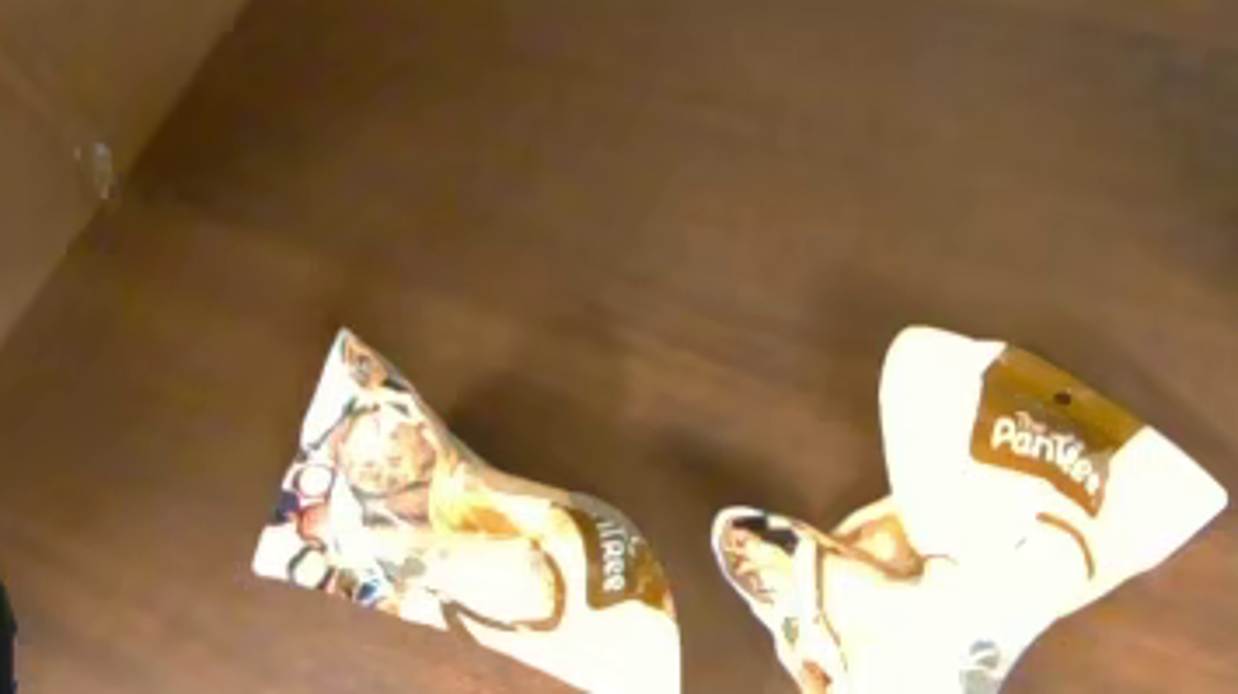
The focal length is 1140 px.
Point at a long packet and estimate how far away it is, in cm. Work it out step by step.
Pixel: (465, 549)
Edge pixels: (298, 451), (672, 597)
Apparent size = sqrt((672 - 298)^2 + (597 - 451)^2) = 401 px
Real size ≈ 18.1 cm
Depth = focal length * real size / apparent size = 1140 * 18.1 / 401 = 51.5 cm
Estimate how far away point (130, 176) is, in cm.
68.6
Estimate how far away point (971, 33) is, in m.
0.653
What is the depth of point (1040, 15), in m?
0.652
